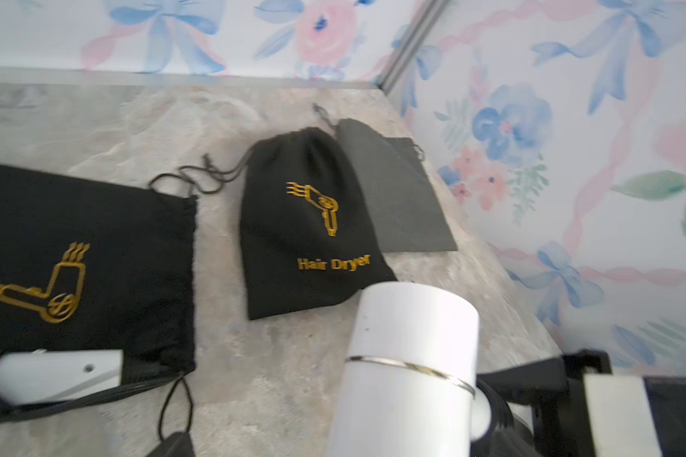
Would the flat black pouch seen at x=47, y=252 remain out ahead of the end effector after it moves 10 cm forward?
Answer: yes
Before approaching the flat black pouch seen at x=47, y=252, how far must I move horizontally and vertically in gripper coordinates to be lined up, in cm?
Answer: left 25.9; down 2.6
